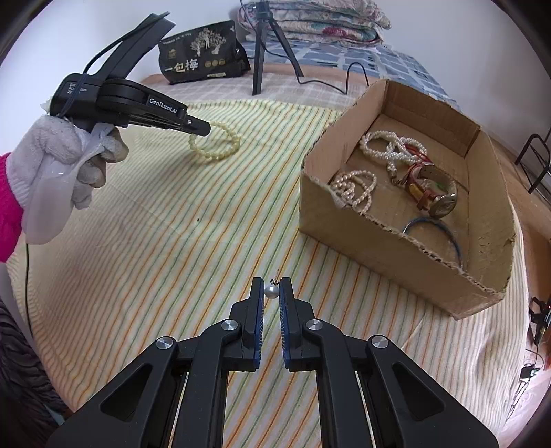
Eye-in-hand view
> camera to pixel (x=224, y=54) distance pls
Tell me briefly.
By my estimate, pixel (x=224, y=54) is 34.7cm from the camera.
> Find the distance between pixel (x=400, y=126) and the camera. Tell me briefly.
Along the camera's viewing axis, pixel (x=400, y=126) is 23.6cm out.
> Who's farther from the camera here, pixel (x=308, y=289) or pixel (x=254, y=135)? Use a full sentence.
Between pixel (x=308, y=289) and pixel (x=254, y=135), the more distant from the lens is pixel (x=254, y=135).
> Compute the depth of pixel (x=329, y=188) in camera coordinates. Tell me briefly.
The scene depth at pixel (x=329, y=188) is 10.7cm.
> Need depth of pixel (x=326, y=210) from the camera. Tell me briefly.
The camera is separated from pixel (x=326, y=210) by 12.2cm.
